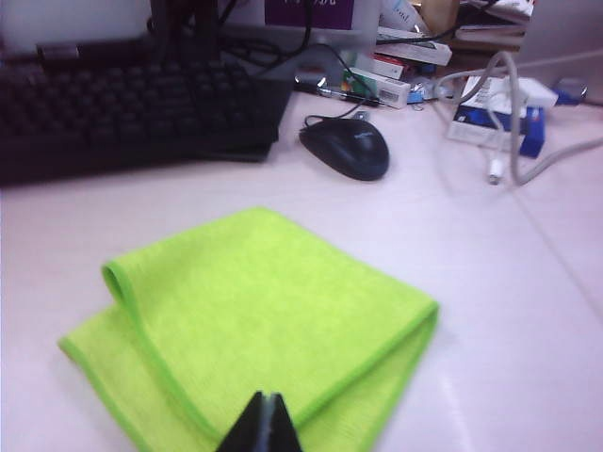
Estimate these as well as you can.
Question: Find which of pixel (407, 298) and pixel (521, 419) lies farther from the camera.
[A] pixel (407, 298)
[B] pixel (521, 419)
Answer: [A]

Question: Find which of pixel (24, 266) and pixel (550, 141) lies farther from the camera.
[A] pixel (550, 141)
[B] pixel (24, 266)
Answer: [A]

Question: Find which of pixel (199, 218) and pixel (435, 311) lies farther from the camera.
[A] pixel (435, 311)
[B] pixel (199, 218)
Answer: [B]

